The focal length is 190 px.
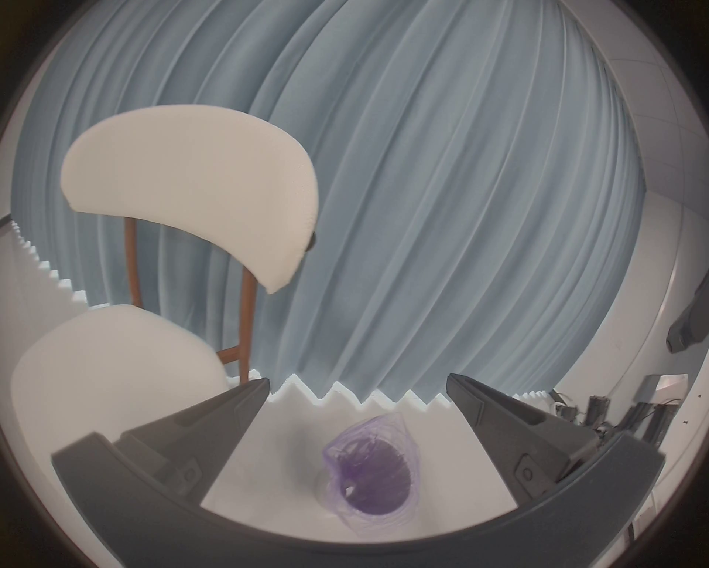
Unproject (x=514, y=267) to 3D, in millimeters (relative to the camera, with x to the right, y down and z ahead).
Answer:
(630, -67, 621)

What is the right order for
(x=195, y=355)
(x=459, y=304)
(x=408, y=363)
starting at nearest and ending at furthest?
(x=195, y=355) < (x=459, y=304) < (x=408, y=363)

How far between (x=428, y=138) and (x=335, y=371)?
760 mm

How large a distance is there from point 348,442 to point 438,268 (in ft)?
1.804

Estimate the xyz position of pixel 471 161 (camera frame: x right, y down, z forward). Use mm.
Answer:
(341, -362, 446)

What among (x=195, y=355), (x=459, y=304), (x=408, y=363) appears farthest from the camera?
(x=408, y=363)

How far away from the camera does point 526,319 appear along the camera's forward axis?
2.457 feet

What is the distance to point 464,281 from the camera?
1.995 feet

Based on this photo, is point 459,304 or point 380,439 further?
point 459,304

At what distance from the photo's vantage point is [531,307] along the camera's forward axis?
2.355ft

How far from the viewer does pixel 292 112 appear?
0.307m

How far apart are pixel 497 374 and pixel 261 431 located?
1.268 meters

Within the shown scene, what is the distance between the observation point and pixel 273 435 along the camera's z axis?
0.531 metres

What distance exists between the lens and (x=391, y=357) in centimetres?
66.0

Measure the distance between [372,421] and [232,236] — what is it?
0.584m

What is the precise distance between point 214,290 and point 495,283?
95.6 centimetres

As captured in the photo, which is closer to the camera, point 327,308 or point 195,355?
point 195,355

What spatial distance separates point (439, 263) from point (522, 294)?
1.676ft

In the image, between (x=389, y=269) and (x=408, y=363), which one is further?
(x=408, y=363)

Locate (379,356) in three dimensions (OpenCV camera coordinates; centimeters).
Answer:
(9.0, 26.8, 69.1)

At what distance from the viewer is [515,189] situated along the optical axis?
475mm

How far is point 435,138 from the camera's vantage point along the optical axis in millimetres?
380

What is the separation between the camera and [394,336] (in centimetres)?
64.5
